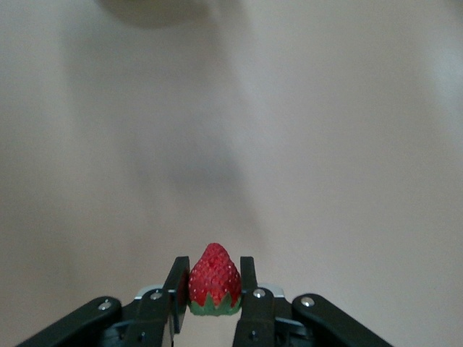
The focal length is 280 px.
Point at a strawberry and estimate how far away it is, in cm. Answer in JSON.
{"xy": [215, 288], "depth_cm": 13.2}
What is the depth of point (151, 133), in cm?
33.4
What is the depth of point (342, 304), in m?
0.271
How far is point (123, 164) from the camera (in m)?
0.327
